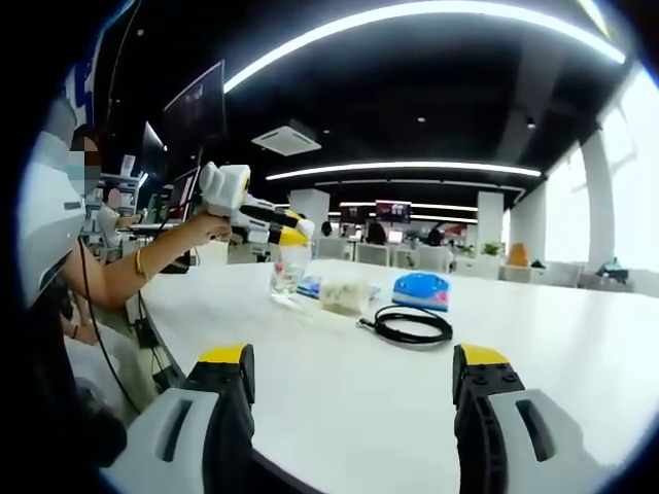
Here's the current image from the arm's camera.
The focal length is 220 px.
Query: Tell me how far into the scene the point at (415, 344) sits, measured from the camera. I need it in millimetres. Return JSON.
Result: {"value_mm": 280}
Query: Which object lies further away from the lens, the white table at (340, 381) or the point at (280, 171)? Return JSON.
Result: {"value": "point at (280, 171)"}
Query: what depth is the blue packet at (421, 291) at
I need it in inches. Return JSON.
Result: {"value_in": 19}
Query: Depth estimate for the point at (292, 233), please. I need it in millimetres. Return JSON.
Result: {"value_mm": 349}
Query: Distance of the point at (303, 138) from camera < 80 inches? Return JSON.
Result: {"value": false}
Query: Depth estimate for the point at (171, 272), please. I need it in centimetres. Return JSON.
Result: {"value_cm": 48}
